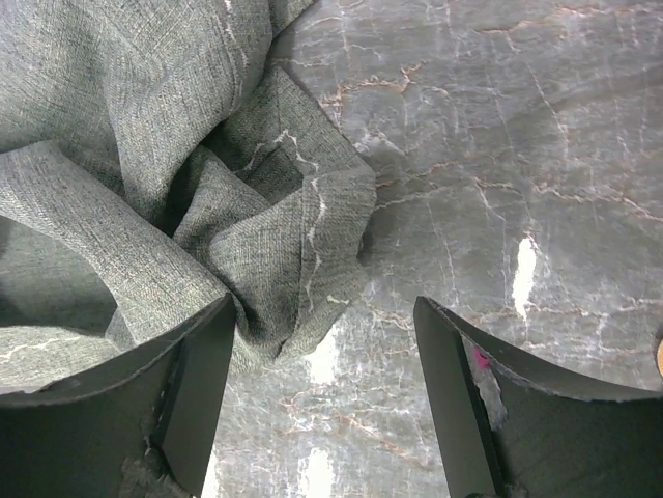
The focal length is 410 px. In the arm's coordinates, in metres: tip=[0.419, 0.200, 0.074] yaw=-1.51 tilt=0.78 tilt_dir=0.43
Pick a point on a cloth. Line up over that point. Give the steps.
Cloth: pixel (173, 176)
Spot straight below the gripper: (354, 281)
Error right in the picture ≈ -0.086 m
Error up in the picture ≈ 0.049 m
Picture right, in the arm's axes = (cos(yaw), sin(yaw)) = (cos(-1.51), sin(-1.51)) = (0.061, -0.998)
Picture up, in the arm's axes = (-sin(yaw), cos(yaw)) = (0.998, 0.061)
Move = error right × picture right + error up × picture up = -0.086 × (0.061, -0.998) + 0.049 × (0.998, 0.061) = (0.044, 0.089) m
Target = tip + move = (0.419, 0.200) + (0.044, 0.089) = (0.463, 0.289) m
Length of the move = √(0.044² + 0.089²) = 0.099 m
Already lined up (within 0.02 m)? 0.099 ≥ 0.02, so no
